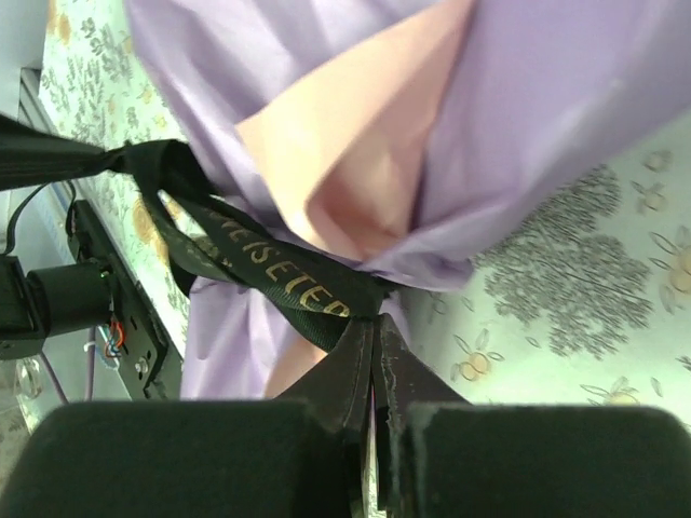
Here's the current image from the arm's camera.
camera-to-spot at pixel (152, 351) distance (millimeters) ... 425
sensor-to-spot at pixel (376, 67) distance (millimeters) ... 126
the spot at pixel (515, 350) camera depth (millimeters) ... 196
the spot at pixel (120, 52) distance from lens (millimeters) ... 399
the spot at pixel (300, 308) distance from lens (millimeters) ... 146
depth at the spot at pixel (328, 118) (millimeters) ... 133
